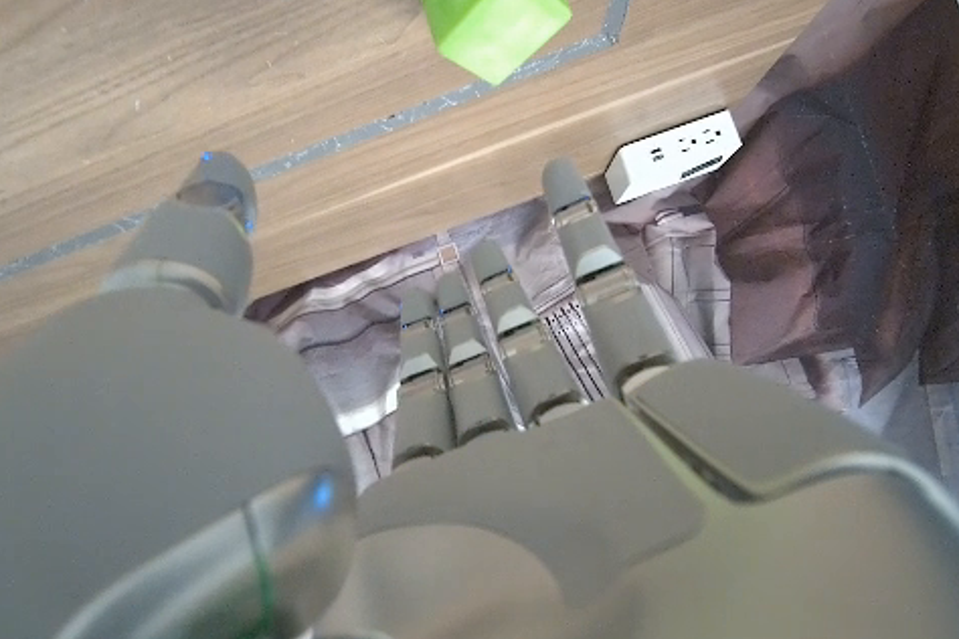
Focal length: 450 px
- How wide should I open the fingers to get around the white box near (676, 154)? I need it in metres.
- Roughly 0.069 metres.
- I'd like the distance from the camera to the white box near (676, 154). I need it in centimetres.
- Roughly 53.8 centimetres.
